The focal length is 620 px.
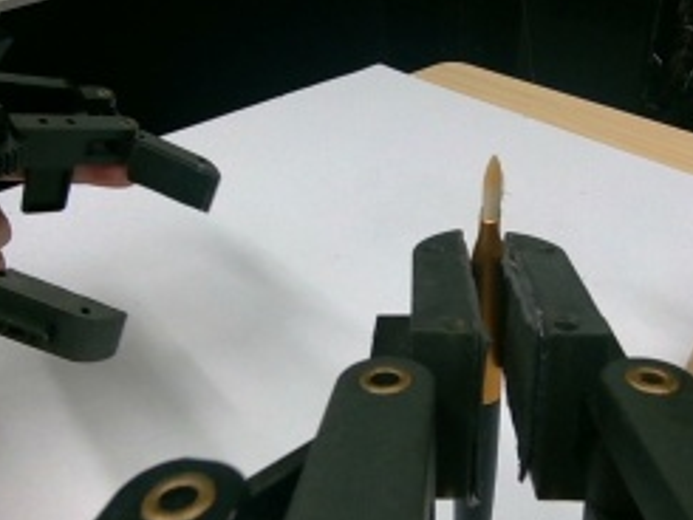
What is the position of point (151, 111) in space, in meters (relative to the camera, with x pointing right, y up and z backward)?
(-0.384, 0.298, -1.286)

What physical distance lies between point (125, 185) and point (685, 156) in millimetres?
401

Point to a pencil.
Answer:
(490, 213)

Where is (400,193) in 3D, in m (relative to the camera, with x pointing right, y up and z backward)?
(0.038, 0.046, -0.421)

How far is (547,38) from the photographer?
1574 millimetres

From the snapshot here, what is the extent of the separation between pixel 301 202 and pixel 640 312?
0.233 metres

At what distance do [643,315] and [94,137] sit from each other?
0.266 meters

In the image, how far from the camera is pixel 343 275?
355 mm

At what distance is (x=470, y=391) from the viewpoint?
7.5 cm

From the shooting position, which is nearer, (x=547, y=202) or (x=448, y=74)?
(x=547, y=202)

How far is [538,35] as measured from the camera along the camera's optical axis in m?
1.583

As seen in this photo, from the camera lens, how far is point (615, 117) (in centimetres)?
52.2

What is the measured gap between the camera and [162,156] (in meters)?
0.286

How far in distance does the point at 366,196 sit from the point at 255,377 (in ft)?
0.550

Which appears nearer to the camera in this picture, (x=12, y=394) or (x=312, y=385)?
(x=312, y=385)

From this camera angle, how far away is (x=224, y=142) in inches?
20.46

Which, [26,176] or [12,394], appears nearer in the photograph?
[26,176]

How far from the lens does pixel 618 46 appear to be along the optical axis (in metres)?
1.489
